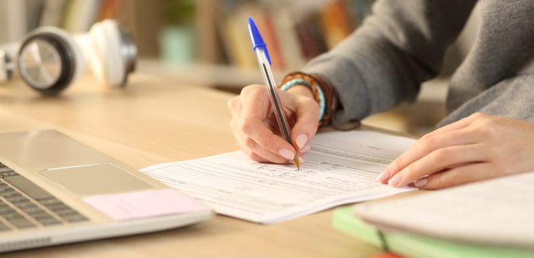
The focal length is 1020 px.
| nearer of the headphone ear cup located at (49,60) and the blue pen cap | The blue pen cap. |
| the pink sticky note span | 88 mm. |
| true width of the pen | 7 mm. |
